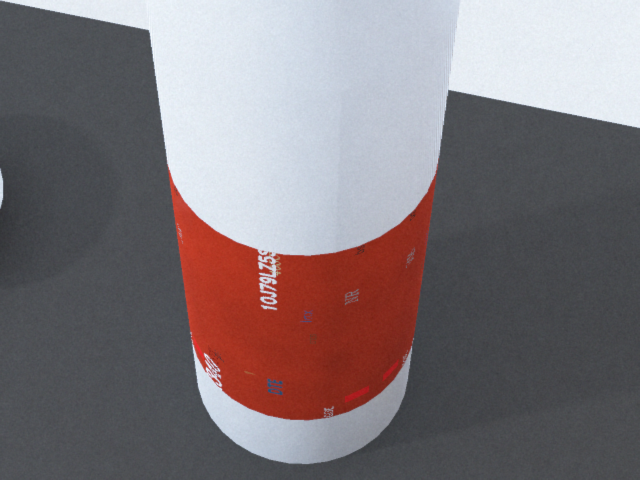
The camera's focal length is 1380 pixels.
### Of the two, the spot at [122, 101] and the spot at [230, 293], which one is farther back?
The spot at [122, 101] is further.

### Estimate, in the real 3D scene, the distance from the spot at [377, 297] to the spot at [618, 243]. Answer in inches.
The distance is about 7.5 inches.

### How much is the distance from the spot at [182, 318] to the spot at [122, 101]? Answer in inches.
Looks like 4.8 inches.

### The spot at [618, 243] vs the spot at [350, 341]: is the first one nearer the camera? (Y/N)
N

